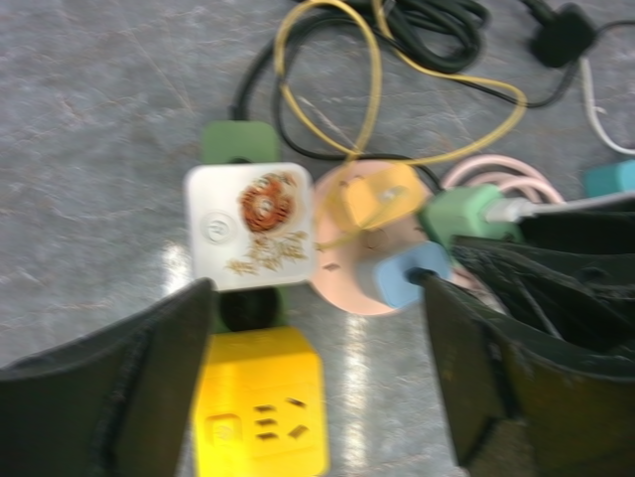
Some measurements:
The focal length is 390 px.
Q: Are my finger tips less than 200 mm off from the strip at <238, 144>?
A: yes
